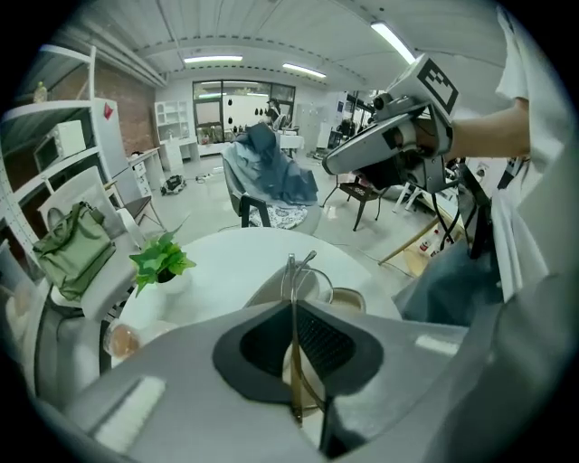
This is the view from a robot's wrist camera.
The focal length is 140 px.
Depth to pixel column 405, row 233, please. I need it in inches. 59.1 in
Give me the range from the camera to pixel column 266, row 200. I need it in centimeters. 79.9 cm
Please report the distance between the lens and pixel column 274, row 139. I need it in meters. 0.620 m
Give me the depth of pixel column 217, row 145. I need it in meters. 3.439 m
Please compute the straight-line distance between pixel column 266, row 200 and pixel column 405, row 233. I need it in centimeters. 182.0 cm
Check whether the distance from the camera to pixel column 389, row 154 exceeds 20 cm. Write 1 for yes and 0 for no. 0
